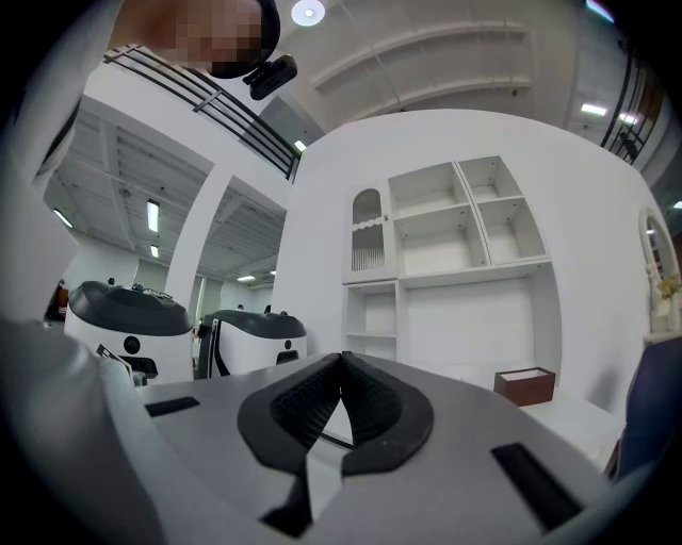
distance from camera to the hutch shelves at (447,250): 32.3 in.
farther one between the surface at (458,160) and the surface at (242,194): The surface at (242,194).
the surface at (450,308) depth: 29.1 in.
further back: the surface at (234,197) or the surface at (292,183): The surface at (292,183).
